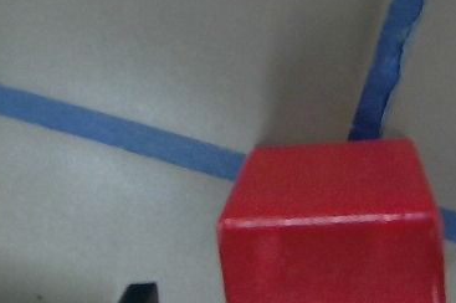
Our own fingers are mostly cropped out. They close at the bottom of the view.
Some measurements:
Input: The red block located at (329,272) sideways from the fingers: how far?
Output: 0.1 inches to the left
